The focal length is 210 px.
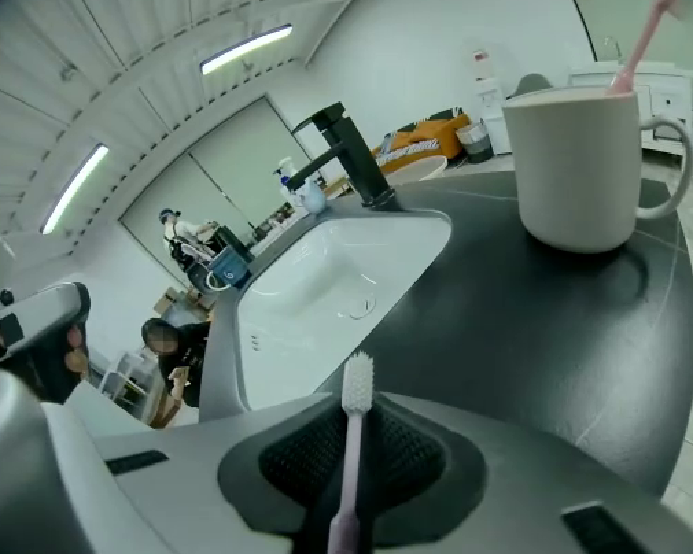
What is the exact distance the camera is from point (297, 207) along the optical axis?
2.192ft

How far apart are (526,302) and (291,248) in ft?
1.727

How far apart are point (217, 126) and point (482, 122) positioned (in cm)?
424.8

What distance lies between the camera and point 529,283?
106 millimetres

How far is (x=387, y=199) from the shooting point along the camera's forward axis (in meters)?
0.353

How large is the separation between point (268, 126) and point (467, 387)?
4842 mm

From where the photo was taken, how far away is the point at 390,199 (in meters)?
0.347

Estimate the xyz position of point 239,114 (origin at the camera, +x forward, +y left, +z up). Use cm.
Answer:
(320.1, 204.4, 310.0)

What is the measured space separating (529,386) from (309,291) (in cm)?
47.5

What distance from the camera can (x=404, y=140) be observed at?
2950 mm

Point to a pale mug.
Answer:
[586, 161]

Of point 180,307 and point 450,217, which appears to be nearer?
point 450,217

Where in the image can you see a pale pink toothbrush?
(346,484)

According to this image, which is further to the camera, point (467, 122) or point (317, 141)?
point (317, 141)

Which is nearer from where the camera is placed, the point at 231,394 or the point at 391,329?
the point at 391,329

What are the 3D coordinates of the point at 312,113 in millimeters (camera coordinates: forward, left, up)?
(3648, 724, 3341)

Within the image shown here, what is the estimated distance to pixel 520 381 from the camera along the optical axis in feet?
0.249

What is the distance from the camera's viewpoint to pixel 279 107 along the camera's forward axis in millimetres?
3361

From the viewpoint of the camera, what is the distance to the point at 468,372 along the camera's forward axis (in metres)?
0.095
